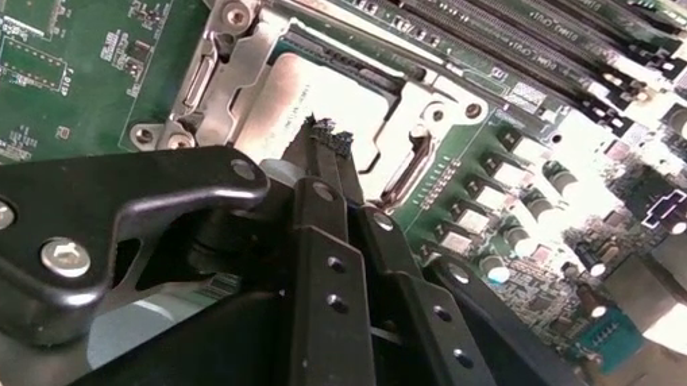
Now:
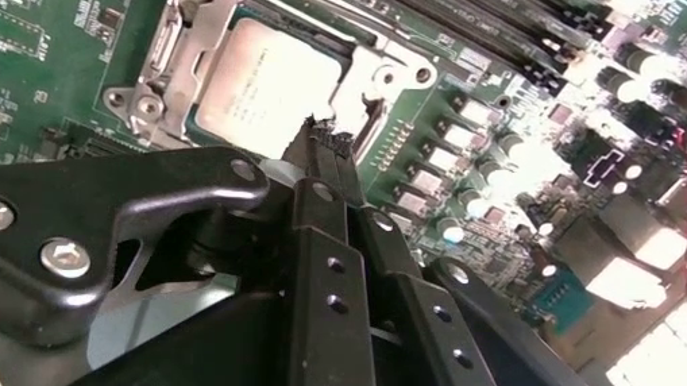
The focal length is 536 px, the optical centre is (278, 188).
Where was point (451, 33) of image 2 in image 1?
[505, 66]
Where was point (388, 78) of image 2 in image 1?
[437, 115]
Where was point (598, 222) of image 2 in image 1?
[651, 260]
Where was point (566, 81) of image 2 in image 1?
[628, 119]
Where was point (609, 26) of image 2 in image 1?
[681, 62]
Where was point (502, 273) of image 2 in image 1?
[546, 311]
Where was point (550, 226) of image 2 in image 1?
[602, 266]
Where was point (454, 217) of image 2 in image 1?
[498, 256]
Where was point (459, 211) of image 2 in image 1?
[504, 249]
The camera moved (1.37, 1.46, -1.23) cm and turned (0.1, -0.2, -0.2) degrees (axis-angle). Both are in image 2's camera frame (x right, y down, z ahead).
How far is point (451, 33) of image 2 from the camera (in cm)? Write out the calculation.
In image 1: (505, 66)
Lens distortion: small
Corrected for the turn = (505, 66) rotated by (-0.1, 0.2, 0.2) degrees = (508, 68)
Disparity in x = 508 - 451 = 57 px
Pixels from centre = 508 - 278 = 230 px
Depth = (focal length * move right - pixels from centre * move ahead) / disparity = (536 * 1.37 - 230 * (-1.23)) / 57 = (734.32 - (-282.9)) / 57 = 1017.22 / 57 = 17.8 cm
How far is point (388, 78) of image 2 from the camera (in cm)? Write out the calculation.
In image 1: (437, 115)
Lens distortion: small
Corrected for the turn = (437, 115) rotated by (-0.1, 0.2, 0.2) degrees = (439, 116)
Disparity in x = 439 - 388 = 51 px
Pixels from centre = 439 - 278 = 161 px
Depth = (focal length * move right - pixels from centre * move ahead) / disparity = (536 * 1.37 - 161 * (-1.23)) / 51 = (734.32 - (-198.03)) / 51 = 932.35 / 51 = 18.3 cm
